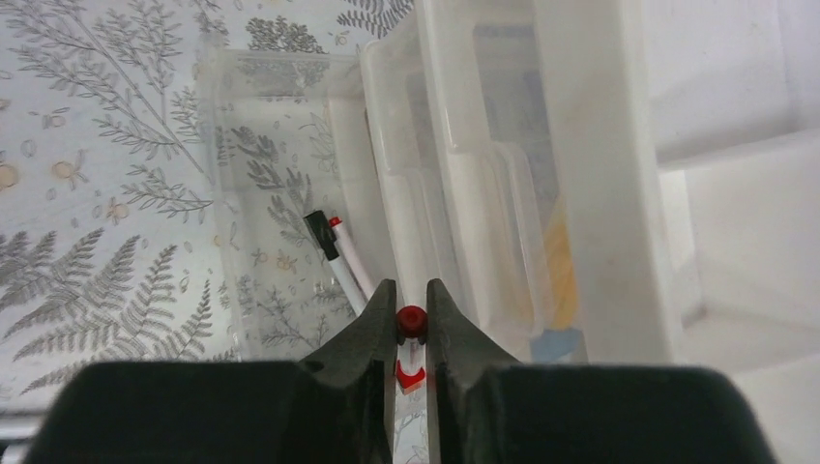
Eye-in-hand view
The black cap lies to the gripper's left.
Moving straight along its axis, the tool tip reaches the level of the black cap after 99 millimeters.
